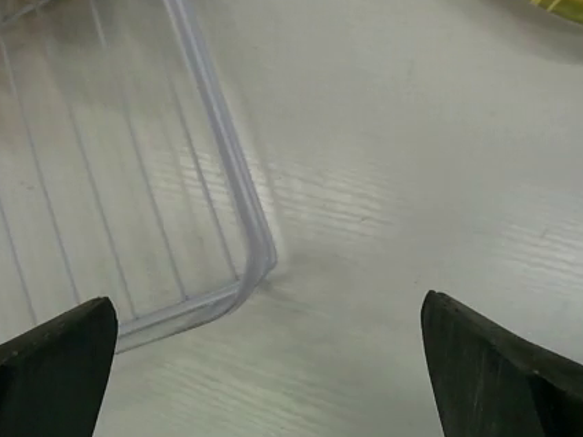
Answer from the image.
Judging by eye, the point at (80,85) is 12.9 inches from the camera.
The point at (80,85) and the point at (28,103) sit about 1.5 inches from each other.
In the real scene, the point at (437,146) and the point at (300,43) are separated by 3.6 inches, point to point.
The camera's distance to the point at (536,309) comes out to 10.1 inches.
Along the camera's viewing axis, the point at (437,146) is 10.8 inches out.
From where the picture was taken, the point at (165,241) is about 11.9 inches away.
